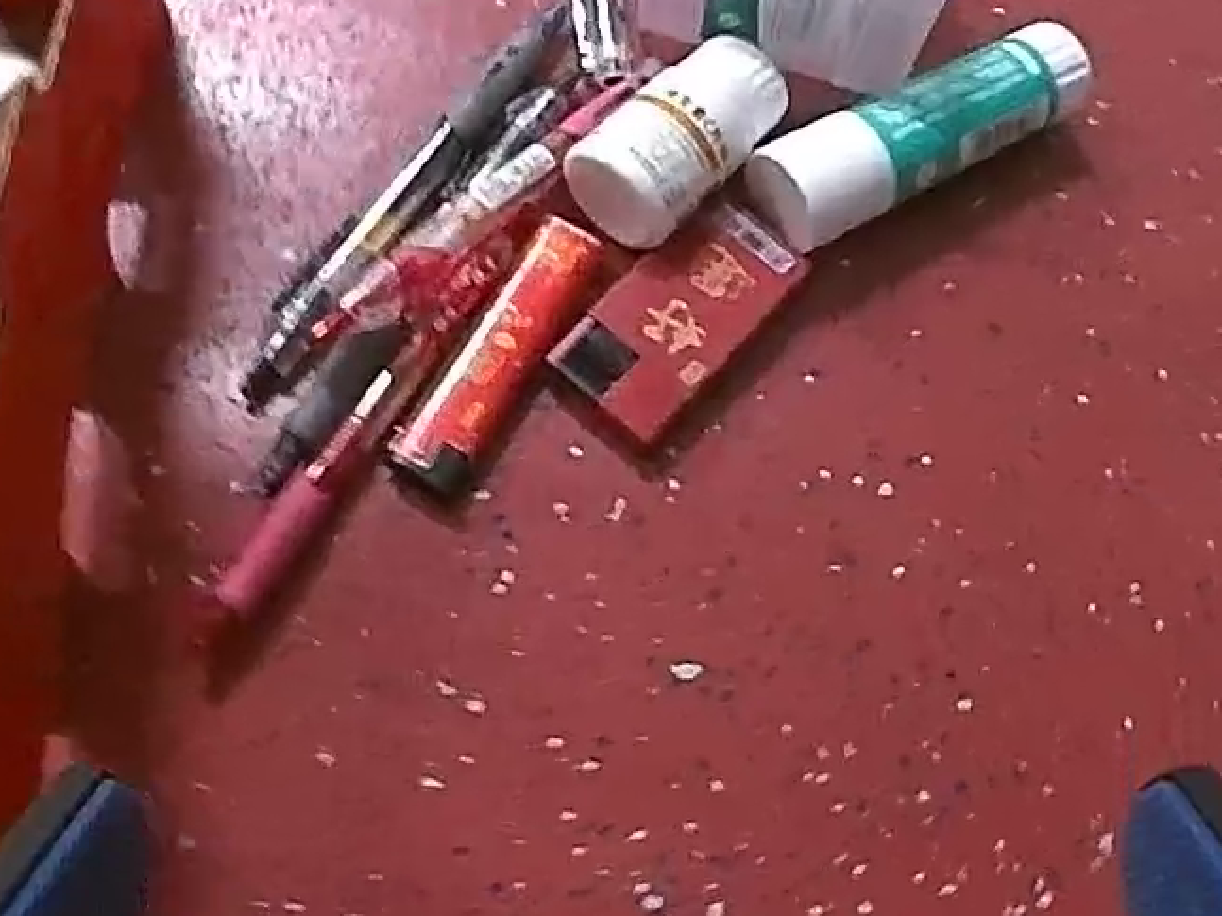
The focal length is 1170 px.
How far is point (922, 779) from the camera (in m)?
0.277
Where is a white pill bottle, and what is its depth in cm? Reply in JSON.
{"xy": [673, 138], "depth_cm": 27.8}
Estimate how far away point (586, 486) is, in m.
0.284
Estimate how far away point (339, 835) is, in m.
0.253
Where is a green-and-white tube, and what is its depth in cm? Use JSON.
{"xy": [928, 129], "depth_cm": 29.4}
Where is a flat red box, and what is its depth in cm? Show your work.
Location: (688, 333)
Edge pixels: (629, 274), (730, 365)
Span in the image = √((730 − 629)² + (365 − 274)²) = 136 px
Physical span ≈ 3.4 cm
Distance from the camera = focal length × physical span / span in the image = 1170 × 3.4 / 136 = 29.2 cm
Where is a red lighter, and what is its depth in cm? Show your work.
Location: (499, 354)
Edge pixels: (416, 482), (588, 233)
Span in the image = √((588 − 416)² + (482 − 233)²) = 303 px
Physical span ≈ 7.7 cm
Distance from the camera = focal length × physical span / span in the image = 1170 × 7.7 / 303 = 29.7 cm
